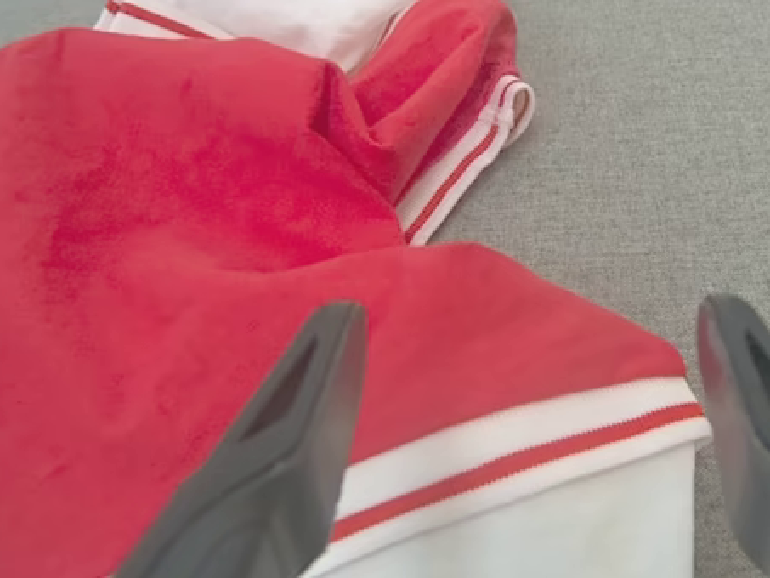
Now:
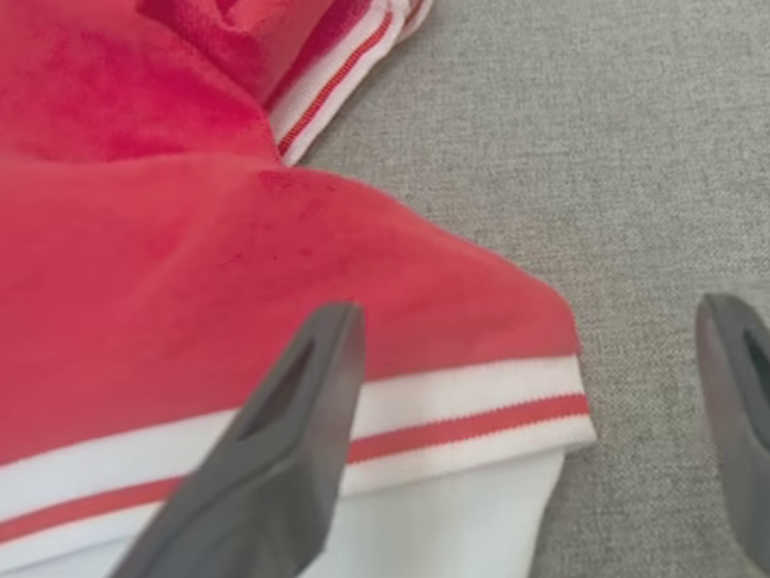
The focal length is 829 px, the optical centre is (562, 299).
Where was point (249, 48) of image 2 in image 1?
[387, 159]
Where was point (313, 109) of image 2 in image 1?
[431, 207]
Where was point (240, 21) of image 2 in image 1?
[383, 137]
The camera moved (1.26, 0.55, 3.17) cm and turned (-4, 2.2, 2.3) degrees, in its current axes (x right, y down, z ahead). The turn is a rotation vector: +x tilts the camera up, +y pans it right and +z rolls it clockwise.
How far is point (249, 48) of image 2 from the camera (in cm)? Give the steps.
In image 1: (387, 159)
Lens distortion: small
Without the rotation = (387, 159) rotated by (4, -2.2, -2.3) degrees = (344, 105)
Disparity in x = 344 - 249 = 95 px
Pixels from centre = 344 - 562 = -218 px
Depth = (focal length * move right - pixels from centre * move ahead) / disparity = (829 * 1.26 - (-218) * 3.17) / 95 = (1044.54 - (-691.06)) / 95 = 1735.6 / 95 = 18.3 cm
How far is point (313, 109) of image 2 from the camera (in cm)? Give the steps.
In image 1: (431, 207)
Lens distortion: small
Without the rotation = (431, 207) rotated by (4, -2.2, -2.3) degrees = (392, 153)
Disparity in x = 392 - 313 = 79 px
Pixels from centre = 392 - 562 = -170 px
Depth = (focal length * move right - pixels from centre * move ahead) / disparity = (829 * 1.26 - (-170) * 3.17) / 79 = (1044.54 - (-538.9)) / 79 = 1583.44 / 79 = 20.0 cm
